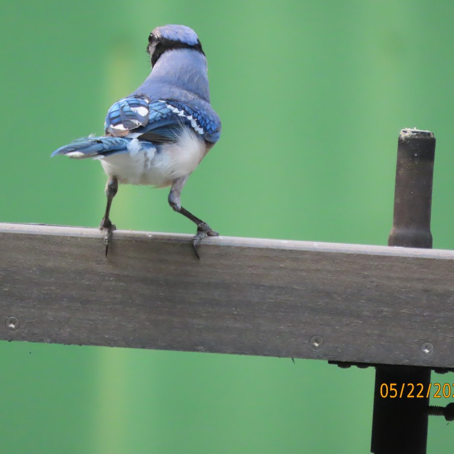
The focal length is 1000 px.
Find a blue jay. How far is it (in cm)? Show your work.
Location: (158, 127)
Edge pixels: (107, 252), (191, 29)
Apparent size = √((191 - 107)² + (252 - 29)²) = 238 px
Actual size ≈ 18.2 cm
Depth = focal length · actual size / apparent size = 1000 · 18.2 / 238 = 76.5 cm
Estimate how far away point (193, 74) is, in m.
0.842
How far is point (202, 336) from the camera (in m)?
0.691
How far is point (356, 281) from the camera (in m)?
0.690
